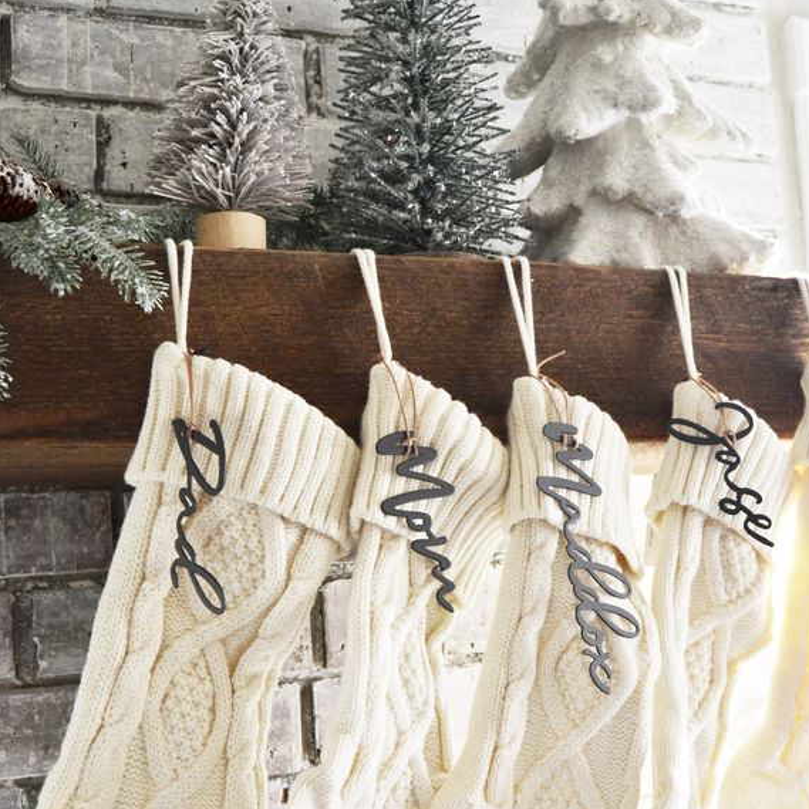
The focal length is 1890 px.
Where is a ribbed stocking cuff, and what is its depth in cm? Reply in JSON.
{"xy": [448, 465], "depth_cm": 110.2}
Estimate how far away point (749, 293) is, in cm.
121.4
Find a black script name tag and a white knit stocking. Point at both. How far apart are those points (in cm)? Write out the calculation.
Black script name tag: pixel (580, 560), depth ≈ 110.6 cm
White knit stocking: pixel (177, 784), depth ≈ 103.6 cm
Gap across the image ≈ 25.4 cm
Depth gap = 110.6 - 103.6 = 7.0 cm
Total distance = sqrt(gap across the image^2 + depth gap^2) = sqrt(25.4^2 + 7.0^2) = 26.3 cm
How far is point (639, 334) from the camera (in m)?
1.174
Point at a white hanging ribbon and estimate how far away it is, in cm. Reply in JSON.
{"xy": [374, 300], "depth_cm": 109.5}
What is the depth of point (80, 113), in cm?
126.9
